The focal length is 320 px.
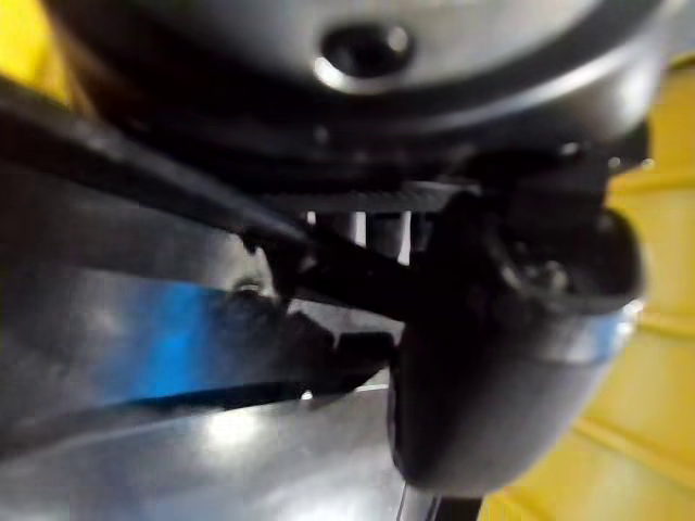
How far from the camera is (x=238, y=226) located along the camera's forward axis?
6.7 centimetres

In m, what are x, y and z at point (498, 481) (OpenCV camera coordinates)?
(0.029, 0.043, 0.069)

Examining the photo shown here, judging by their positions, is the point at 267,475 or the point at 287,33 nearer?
the point at 287,33

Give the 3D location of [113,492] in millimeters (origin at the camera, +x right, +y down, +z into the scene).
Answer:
(-51, 44, 66)

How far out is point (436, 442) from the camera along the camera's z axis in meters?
0.07

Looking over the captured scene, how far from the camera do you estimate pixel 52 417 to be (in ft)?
0.18

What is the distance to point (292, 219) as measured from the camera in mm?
71

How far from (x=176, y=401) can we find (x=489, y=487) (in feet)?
0.23

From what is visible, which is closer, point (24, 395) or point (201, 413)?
point (24, 395)

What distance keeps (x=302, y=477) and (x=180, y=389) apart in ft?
0.17

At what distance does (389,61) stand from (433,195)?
0.078 feet

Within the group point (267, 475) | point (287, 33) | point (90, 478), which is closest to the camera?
point (287, 33)

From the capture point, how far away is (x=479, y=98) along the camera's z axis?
4.5cm

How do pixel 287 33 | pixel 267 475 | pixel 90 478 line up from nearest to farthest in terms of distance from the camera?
1. pixel 287 33
2. pixel 90 478
3. pixel 267 475

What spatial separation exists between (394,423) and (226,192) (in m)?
0.06

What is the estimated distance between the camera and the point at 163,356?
2.60 inches

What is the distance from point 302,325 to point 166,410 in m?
0.03

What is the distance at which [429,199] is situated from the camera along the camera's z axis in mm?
62

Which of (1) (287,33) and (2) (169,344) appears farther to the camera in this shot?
(2) (169,344)

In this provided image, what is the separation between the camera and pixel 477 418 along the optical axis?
2.34 inches

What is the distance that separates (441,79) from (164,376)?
0.07 m

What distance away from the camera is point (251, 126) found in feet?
0.16

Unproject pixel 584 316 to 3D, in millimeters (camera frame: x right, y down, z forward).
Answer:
(32, 5, 46)
